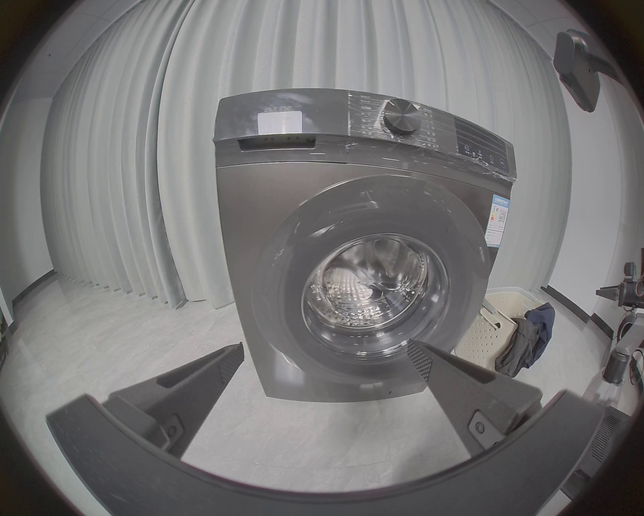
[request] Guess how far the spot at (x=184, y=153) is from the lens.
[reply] 65.9 cm
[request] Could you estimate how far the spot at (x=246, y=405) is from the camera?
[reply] 47.4 cm
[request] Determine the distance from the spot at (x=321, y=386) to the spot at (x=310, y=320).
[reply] 26.9 cm
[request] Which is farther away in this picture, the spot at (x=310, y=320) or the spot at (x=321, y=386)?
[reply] The spot at (x=321, y=386)
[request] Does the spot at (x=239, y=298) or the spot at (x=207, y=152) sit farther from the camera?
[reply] The spot at (x=207, y=152)
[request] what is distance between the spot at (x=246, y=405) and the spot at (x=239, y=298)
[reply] 47.1 cm
